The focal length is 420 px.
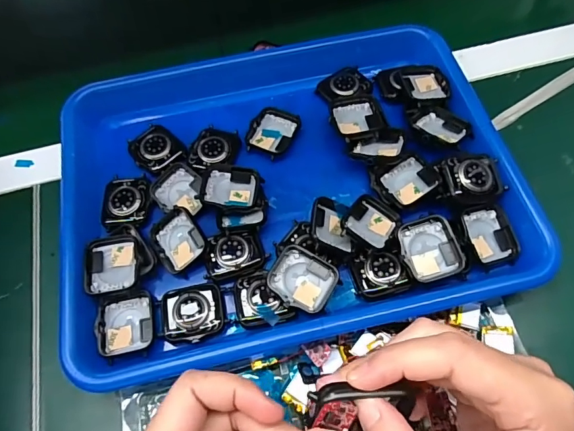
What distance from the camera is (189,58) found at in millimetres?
1282

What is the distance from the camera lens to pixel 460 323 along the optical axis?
285mm

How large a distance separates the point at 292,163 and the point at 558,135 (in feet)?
0.771

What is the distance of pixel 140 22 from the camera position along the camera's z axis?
4.072 feet

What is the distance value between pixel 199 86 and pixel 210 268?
0.186 m

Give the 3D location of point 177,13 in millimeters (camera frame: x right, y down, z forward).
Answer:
(-317, -582, 1216)

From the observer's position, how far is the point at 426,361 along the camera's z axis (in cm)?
16.4

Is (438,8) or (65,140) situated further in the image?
(438,8)

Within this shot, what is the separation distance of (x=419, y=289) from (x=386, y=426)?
138mm

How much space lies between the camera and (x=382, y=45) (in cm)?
38.7

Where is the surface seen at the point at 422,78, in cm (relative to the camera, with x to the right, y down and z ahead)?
(11.6, -11.7, 36.3)

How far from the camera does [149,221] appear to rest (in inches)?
12.64

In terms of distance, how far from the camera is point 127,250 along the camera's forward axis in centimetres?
30.6

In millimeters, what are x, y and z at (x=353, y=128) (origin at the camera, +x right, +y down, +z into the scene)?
(53, -70, 338)

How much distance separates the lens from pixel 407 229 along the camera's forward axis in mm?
295

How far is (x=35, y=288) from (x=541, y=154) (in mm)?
427

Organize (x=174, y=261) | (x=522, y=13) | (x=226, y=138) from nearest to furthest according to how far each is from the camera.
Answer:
(x=174, y=261)
(x=226, y=138)
(x=522, y=13)

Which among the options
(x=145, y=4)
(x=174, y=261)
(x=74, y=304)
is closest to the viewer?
(x=74, y=304)

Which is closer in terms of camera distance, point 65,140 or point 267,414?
point 267,414

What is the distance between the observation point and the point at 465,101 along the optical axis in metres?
0.343

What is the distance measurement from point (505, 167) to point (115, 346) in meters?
0.301

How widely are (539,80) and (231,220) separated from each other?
0.317m

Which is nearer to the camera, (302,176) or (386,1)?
(302,176)
